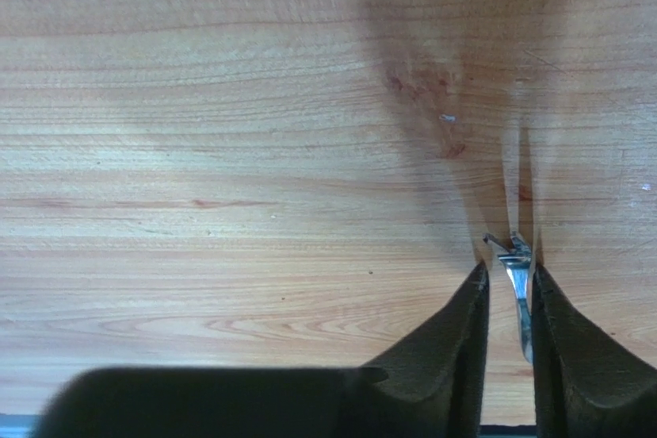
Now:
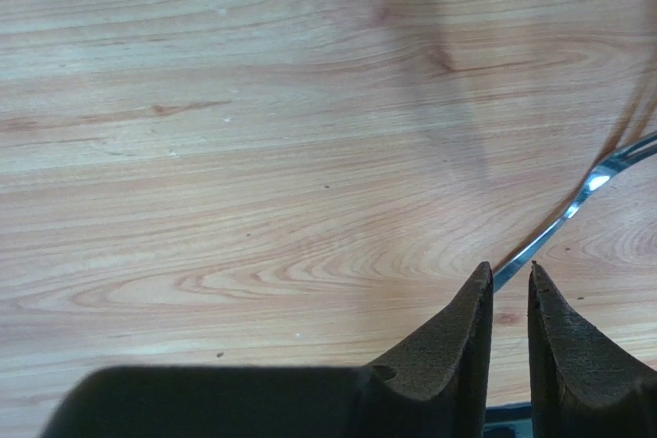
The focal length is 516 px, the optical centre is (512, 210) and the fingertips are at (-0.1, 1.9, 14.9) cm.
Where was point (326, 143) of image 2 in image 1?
[375, 241]
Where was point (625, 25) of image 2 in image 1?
out of view
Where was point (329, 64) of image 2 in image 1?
[390, 183]
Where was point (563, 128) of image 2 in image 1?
[636, 251]
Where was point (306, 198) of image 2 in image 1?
[347, 278]
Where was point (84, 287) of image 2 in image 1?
[114, 319]
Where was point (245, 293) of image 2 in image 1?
[274, 336]
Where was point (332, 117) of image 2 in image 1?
[385, 223]
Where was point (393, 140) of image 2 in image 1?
[448, 245]
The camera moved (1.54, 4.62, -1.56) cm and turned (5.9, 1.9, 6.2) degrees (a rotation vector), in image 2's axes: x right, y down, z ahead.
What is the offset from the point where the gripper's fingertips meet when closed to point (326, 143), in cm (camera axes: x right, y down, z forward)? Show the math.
Same point in image 1: (375, 241)
Lens distortion: small
With the camera's turn undone = (375, 241) rotated by (-5.9, -1.9, -6.2) degrees = (362, 311)
Parallax in y = 311 − 143 = 168 px
Pixels from centre = 311 − 210 = 101 px
Depth = (focal length × move down − pixels from centre × move ahead) ÷ parallax = (516 × 4.62 − 101 × (-1.56)) ÷ 168 = (2383.92 − (-157.56)) ÷ 168 = 2541.48 ÷ 168 = 15.1 cm
Right of the camera = (x − centre x) × depth ÷ focal length = (326 − 512) × 15.1 ÷ 516 = -5.4 cm
Down from the camera = (y − centre y) × depth ÷ focal length = (143 − 210) × 15.1 ÷ 516 = -2.0 cm
From the fingertips = (right, down, depth) − fingertips = (-5.4, -2.0, 15.1) − (-0.1, 1.9, 14.9) = (-5.3, -3.9, 0.2) cm
Between the fingers? no
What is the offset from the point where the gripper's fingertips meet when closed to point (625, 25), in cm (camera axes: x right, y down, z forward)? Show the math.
Same point in image 1: out of view, so can't triangulate
Depth ≈ 13.0 cm
Right of the camera = (x − centre x) × depth ÷ focal length = (625 − 512) × 13.0 ÷ 516 = 2.8 cm
Down from the camera = (y − centre y) × depth ÷ focal length = (25 − 210) × 13.0 ÷ 516 = -4.7 cm
From the fingertips = (right, down, depth) − fingertips = (2.8, -4.7, 13.0) − (-0.1, 1.9, 14.9) = (2.9, -6.6, -1.9) cm
Between the fingers? no
